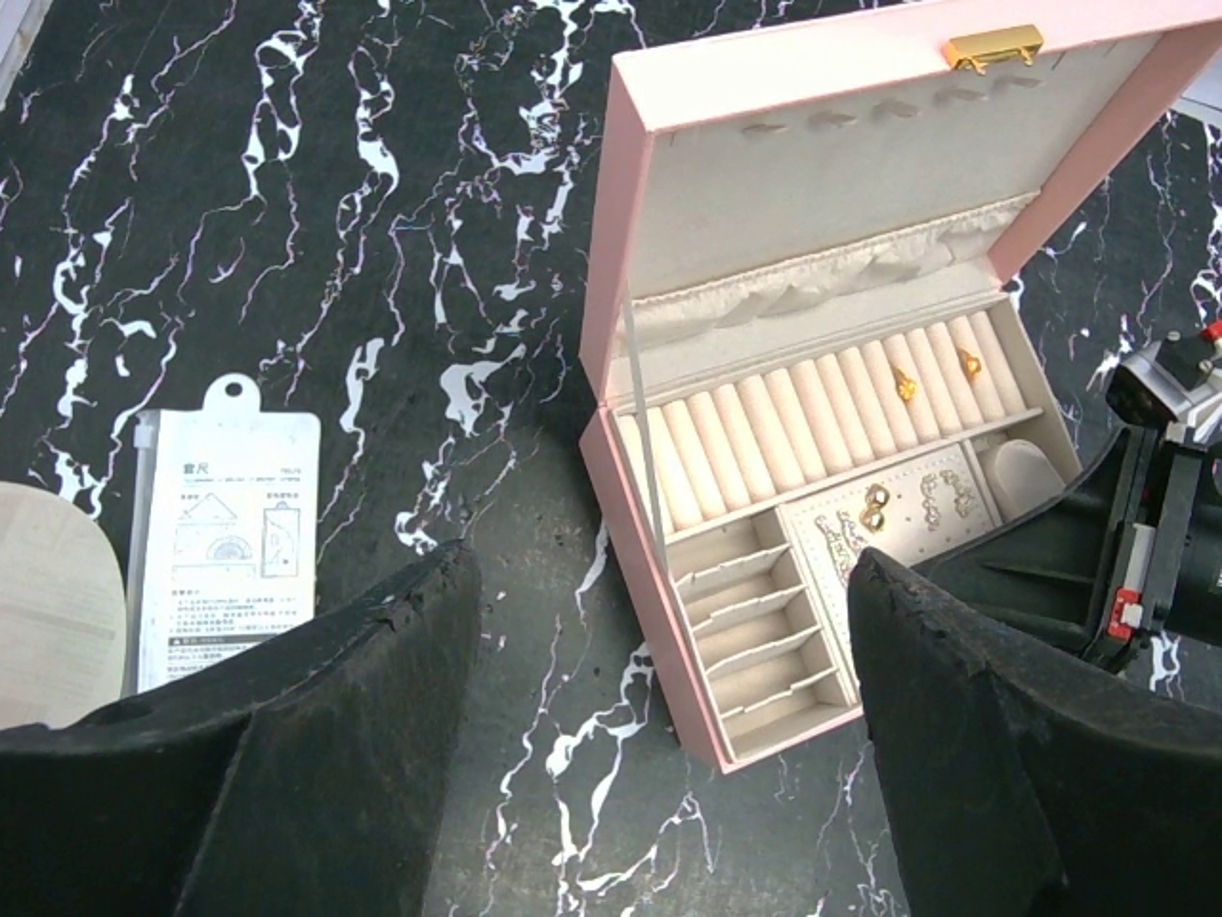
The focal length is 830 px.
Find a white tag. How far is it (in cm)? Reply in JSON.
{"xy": [226, 520], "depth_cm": 39.4}
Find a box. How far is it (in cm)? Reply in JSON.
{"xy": [854, 157], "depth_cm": 30.2}
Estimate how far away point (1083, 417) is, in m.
0.53
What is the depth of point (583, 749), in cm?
41.9
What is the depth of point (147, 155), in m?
0.42
